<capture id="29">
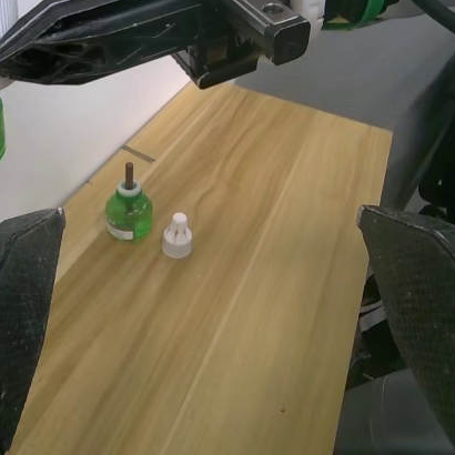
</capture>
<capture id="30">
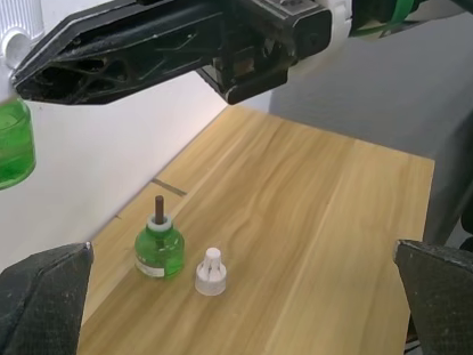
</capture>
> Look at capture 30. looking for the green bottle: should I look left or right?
Left
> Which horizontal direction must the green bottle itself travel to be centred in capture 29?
Right
